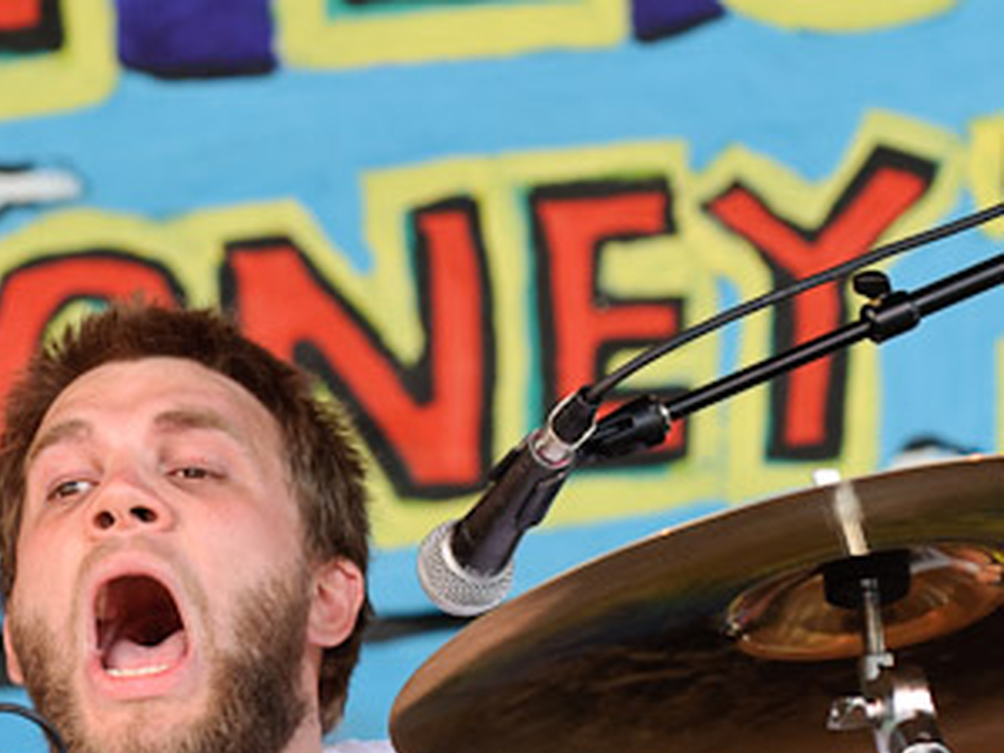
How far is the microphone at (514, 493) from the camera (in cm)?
432.6
